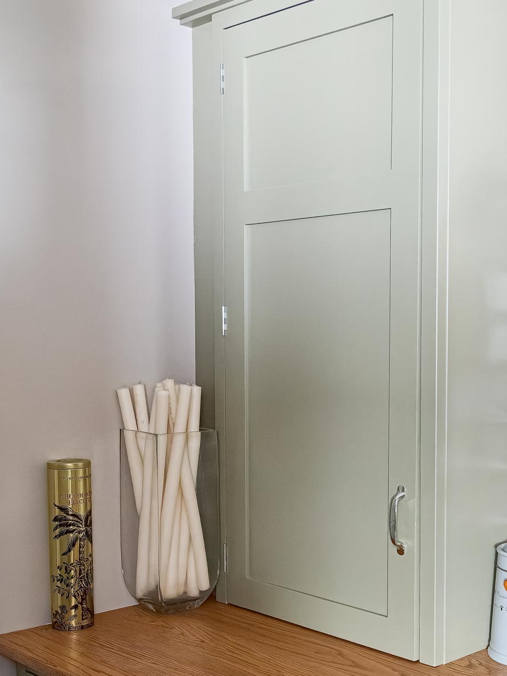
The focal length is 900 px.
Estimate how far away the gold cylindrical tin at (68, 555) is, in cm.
177.1
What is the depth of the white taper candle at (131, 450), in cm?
184.0
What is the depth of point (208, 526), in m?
1.844
